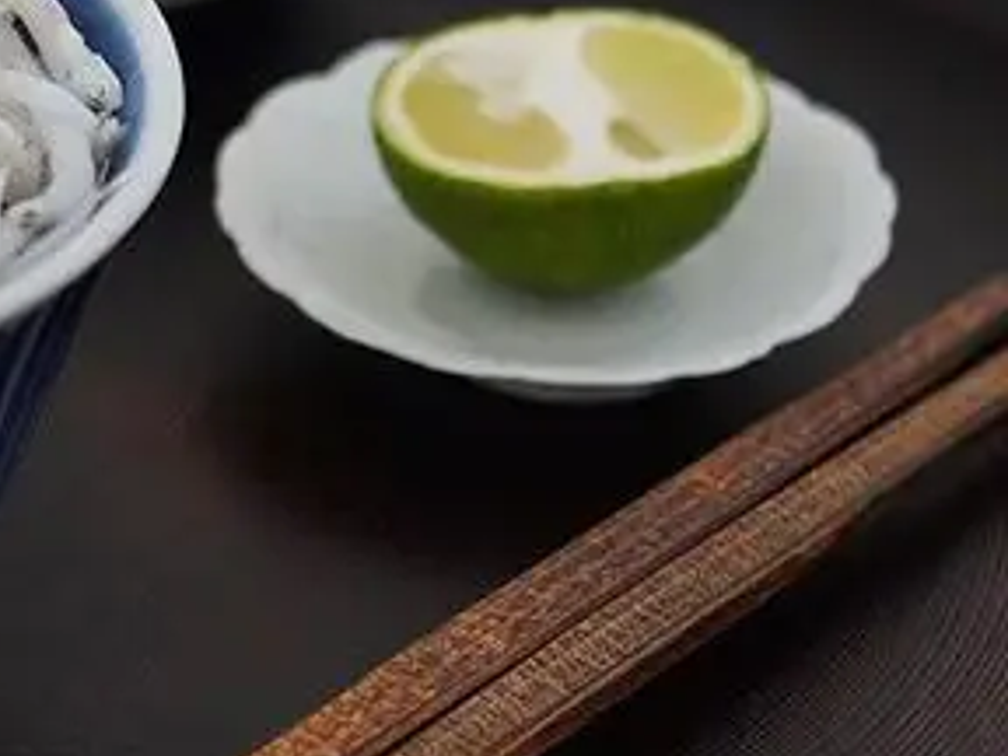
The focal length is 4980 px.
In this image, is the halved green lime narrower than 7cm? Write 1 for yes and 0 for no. 1
